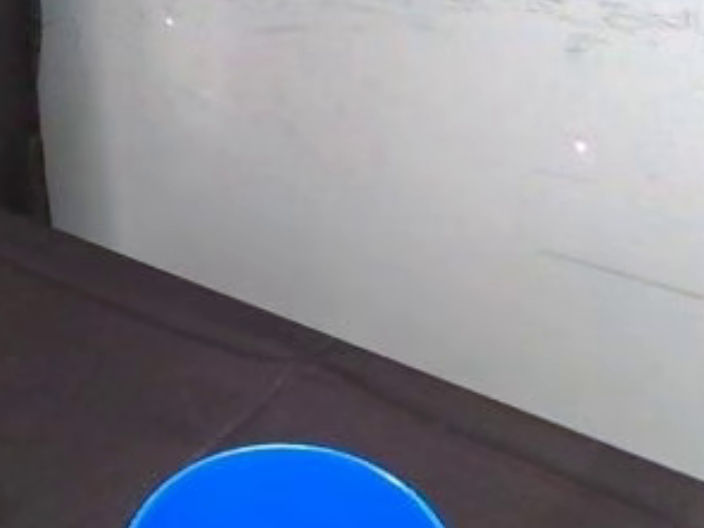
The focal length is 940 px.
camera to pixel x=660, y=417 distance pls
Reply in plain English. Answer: The depth of pixel x=660, y=417 is 75.9 cm.
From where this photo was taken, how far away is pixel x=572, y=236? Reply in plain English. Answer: The distance from the camera to pixel x=572, y=236 is 74.2 cm.
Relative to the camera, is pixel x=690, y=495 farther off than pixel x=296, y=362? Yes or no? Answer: No
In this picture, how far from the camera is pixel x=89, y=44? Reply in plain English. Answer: The camera is separated from pixel x=89, y=44 by 95.2 cm.
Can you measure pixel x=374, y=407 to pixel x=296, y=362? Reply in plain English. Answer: The actual distance between pixel x=374, y=407 and pixel x=296, y=362 is close to 5.7 cm.
